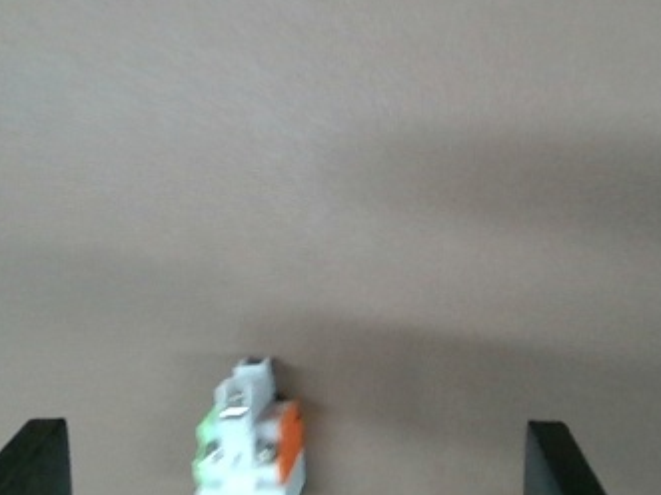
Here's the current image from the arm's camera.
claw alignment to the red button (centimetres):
left: 2.1 and down: 5.0
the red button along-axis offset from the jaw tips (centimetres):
8.8
